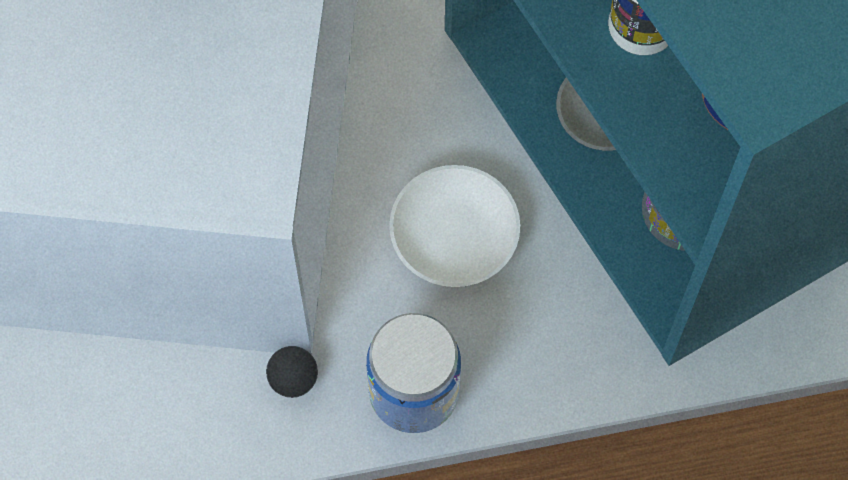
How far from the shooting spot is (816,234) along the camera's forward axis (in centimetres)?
140.2

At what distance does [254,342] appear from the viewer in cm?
150.2

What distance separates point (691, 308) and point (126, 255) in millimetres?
401

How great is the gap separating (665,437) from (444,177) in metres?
0.69

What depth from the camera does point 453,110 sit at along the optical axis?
159.6 cm

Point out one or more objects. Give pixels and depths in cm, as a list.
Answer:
- jar (413,373): 141.6 cm

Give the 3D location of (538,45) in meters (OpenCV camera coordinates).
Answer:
(0.094, -0.160, 1.605)

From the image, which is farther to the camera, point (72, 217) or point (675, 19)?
point (72, 217)

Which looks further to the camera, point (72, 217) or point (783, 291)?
point (783, 291)

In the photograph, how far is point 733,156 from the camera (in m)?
1.35

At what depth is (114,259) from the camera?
1.35m

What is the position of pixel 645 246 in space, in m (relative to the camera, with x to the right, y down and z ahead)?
(0.175, 0.005, 1.542)

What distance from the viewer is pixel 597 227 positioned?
5.078 ft

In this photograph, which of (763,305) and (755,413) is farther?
(755,413)

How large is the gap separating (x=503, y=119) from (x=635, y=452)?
656 mm

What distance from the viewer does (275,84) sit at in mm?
1323

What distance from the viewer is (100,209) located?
128.9 cm

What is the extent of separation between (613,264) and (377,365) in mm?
230
